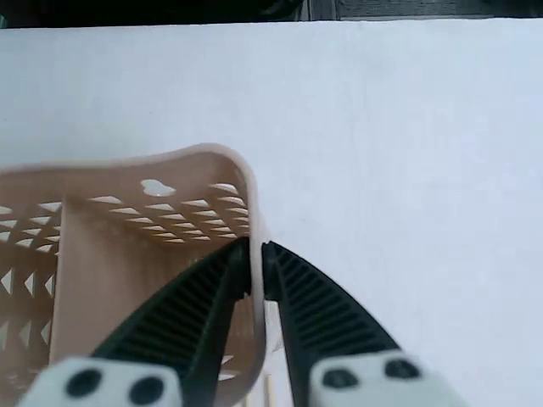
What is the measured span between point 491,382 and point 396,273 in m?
0.095

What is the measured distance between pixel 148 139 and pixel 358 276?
0.649 feet

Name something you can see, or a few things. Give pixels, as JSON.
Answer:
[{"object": "upright basket", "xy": [192, 162]}]

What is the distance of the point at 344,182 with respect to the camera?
301 mm

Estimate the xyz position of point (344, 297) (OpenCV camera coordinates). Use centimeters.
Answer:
(1.8, 2.5, 10.3)

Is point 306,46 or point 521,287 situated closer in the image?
point 521,287

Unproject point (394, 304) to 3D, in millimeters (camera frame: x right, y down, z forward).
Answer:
(83, 73, 276)

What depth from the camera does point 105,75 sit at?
1.070ft

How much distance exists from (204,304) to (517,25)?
1.260 feet

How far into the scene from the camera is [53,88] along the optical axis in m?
0.322

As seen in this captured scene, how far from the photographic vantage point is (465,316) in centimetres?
27.4

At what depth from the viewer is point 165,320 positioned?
94 millimetres

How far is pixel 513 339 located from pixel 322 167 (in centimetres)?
18.4

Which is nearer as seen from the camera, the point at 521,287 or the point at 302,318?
the point at 302,318

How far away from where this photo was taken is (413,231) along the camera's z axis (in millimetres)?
291

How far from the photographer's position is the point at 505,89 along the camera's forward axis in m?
0.325

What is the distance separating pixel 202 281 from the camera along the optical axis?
111 millimetres

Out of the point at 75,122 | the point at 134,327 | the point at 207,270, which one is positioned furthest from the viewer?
the point at 75,122
